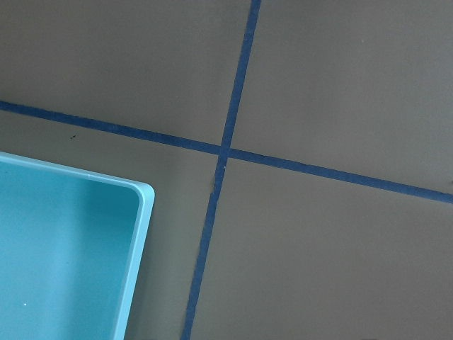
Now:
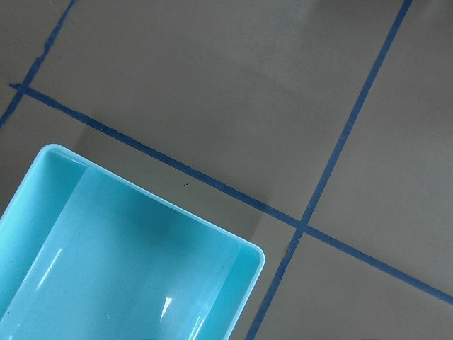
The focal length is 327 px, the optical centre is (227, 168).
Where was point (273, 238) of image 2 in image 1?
[194, 173]
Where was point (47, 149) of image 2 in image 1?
out of view
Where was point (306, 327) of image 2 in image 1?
[256, 263]
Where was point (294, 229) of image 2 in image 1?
[216, 156]
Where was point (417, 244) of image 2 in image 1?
[367, 137]
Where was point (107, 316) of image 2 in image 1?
[26, 307]
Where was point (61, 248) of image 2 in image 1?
out of view
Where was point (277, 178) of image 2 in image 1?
[180, 101]
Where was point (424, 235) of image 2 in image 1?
[373, 124]
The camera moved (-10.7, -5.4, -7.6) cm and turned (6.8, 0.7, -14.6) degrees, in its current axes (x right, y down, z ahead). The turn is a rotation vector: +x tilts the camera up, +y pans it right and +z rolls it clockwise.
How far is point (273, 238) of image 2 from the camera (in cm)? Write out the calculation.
In image 1: (194, 173)
Lens distortion: small
Corrected for the turn = (194, 173) rotated by (-6.8, -0.7, 14.6) degrees = (185, 203)
Disparity in x = 185 − 273 = -88 px
Pixels from centre = 185 − 227 = -42 px
Depth = (focal length × move right − pixels from centre × move ahead) ÷ disparity = (327 × (-10.7) − (-42) × (-7.6)) ÷ (-88) = (-3498.9 − 319.2) ÷ (-88) = -3818.1 ÷ (-88) = 43.4 cm
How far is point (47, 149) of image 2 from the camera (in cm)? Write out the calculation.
In image 1: out of view, so can't triangulate
Depth by eye ≈ 31.8 cm
